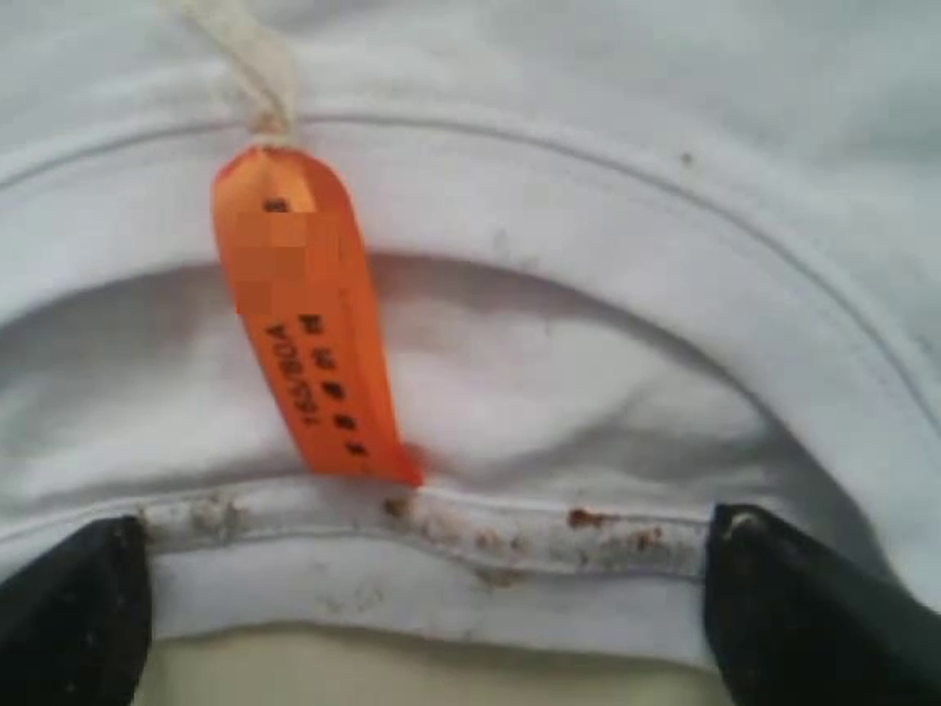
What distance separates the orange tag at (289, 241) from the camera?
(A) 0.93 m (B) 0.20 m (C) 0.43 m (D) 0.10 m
(D)
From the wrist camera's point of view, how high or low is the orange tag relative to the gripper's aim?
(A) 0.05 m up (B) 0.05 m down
(A)
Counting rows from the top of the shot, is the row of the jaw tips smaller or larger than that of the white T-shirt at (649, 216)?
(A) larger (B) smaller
(A)
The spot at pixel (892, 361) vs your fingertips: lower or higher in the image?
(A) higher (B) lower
(A)
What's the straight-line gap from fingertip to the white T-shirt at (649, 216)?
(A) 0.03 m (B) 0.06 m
(B)
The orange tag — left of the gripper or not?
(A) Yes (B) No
(A)
